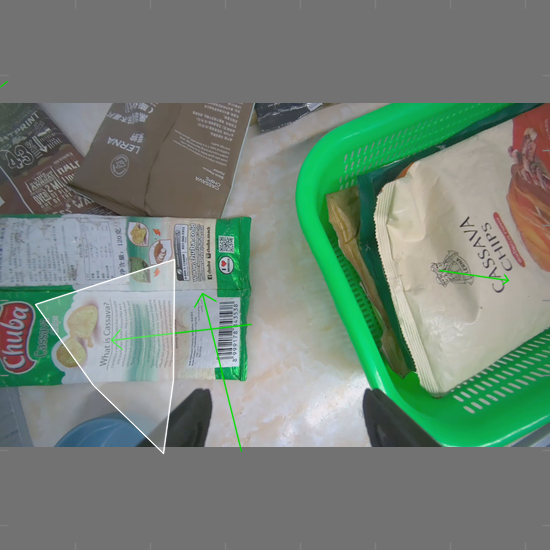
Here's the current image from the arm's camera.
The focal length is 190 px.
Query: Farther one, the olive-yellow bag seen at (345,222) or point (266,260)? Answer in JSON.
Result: {"result": "point (266,260)"}
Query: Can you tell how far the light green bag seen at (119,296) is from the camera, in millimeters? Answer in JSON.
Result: {"result_mm": 216}
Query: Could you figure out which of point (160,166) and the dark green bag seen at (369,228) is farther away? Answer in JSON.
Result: {"result": "point (160,166)"}
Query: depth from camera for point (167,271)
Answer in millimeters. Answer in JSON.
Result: {"result_mm": 221}
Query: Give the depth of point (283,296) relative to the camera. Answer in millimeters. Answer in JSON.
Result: {"result_mm": 242}
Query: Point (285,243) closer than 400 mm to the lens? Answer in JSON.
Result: {"result": true}
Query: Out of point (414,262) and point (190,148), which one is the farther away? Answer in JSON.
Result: {"result": "point (190,148)"}
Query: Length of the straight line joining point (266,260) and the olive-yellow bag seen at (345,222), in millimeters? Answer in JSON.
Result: {"result_mm": 101}
